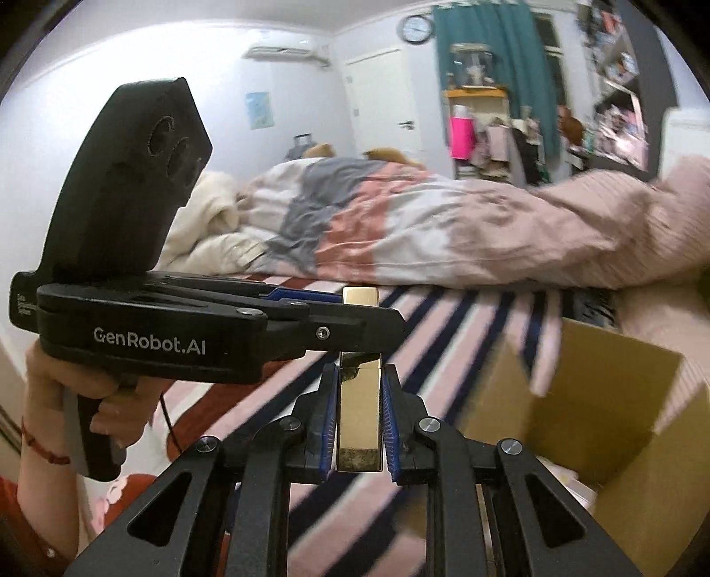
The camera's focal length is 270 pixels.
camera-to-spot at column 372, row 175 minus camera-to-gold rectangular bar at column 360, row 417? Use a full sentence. The depth gap between the gold rectangular bar at column 360, row 417 and the farther spot at column 372, row 175 is 0.614 metres.
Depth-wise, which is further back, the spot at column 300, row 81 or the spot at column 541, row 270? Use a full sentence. Between the spot at column 300, row 81 and the spot at column 541, row 270, the one lying at greater depth is the spot at column 300, row 81.
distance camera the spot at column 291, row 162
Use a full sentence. By my estimate, the spot at column 291, row 162 is 0.780 metres from the camera.
